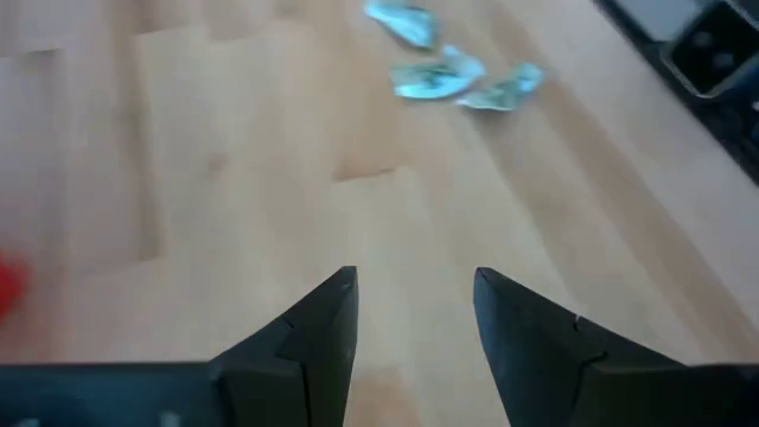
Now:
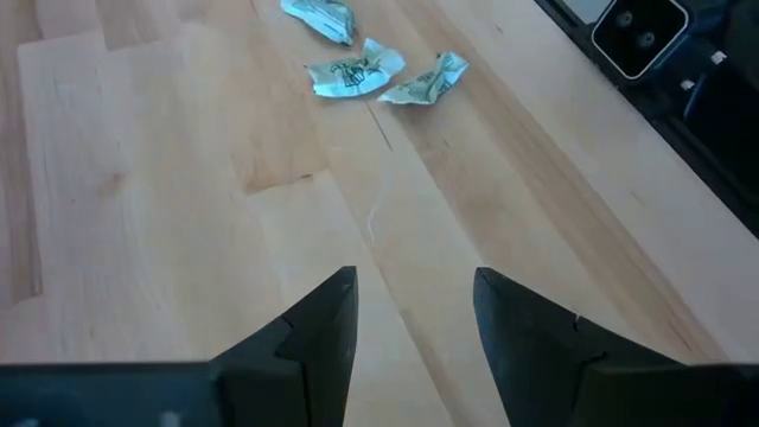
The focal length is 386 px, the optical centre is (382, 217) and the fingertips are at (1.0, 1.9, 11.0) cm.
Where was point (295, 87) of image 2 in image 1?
[379, 86]
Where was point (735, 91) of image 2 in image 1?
out of view
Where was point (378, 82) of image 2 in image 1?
[457, 86]
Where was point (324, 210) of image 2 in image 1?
[404, 202]
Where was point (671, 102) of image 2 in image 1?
[742, 123]
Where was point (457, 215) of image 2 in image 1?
[526, 215]
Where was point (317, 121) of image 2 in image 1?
[398, 120]
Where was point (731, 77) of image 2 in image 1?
out of view
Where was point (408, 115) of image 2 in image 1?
[483, 119]
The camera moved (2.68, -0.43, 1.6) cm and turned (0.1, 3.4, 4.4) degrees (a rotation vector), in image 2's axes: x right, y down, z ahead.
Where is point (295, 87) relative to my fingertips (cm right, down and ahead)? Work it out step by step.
In image 1: (379, 86)
Lens distortion: small
Without the rotation = (379, 86) rotated by (-0.1, -3.4, -4.4) degrees = (346, 88)
Parallax in x = 346 - 295 = 51 px
Pixels from centre = 346 - 382 = -36 px
Depth = (focal length * move right - pixels from centre * move ahead) / parallax = (386 * 2.68 - (-36) * 1.6) / 51 = (1034.48 - (-57.6)) / 51 = 1092.08 / 51 = 21.4 cm
Right of the camera = (x - centre x) * depth / focal length = (295 - 382) * 21.4 / 386 = -4.8 cm
Down from the camera = (y - centre y) * depth / focal length = (87 - 217) * 21.4 / 386 = -7.2 cm
From the fingertips = (right, down, depth) - fingertips = (-4.8, -7.2, 21.4) - (1.0, 1.9, 11.0) = (-5.8, -9.1, 10.4) cm
Is that point where the fingertips would close? no
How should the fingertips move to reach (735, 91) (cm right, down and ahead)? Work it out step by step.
In image 1: out of view, so can't triangulate
Depth by eye ≈ 20.8 cm
Right of the camera ≈ 19.3 cm
Down from the camera ≈ -6.8 cm
From the fingertips = (right, down, depth) - fingertips = (19.3, -6.8, 20.8) - (1.0, 1.9, 11.0) = (18.3, -8.7, 9.8) cm
Is that point where the fingertips would close? no
